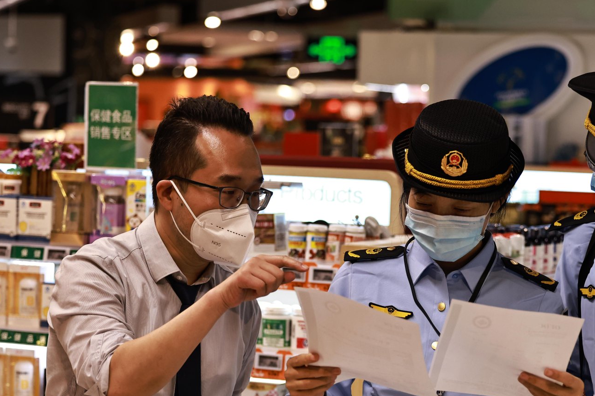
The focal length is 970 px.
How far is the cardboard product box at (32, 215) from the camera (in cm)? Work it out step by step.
Edge pixels: (34, 197), (34, 236)
True span ≈ 15.5 cm
Span in the image = 236 - 197 = 39 px
Depth = focal length × true span / span in the image = 970 × 15.5 / 39 = 385.5 cm
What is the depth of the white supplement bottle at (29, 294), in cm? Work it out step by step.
Edge pixels: (28, 276), (27, 317)
True span ≈ 16.2 cm
Span in the image = √((28 - 27)² + (317 - 276)²) = 41 px
Depth = focal length × true span / span in the image = 970 × 16.2 / 41 = 383.3 cm
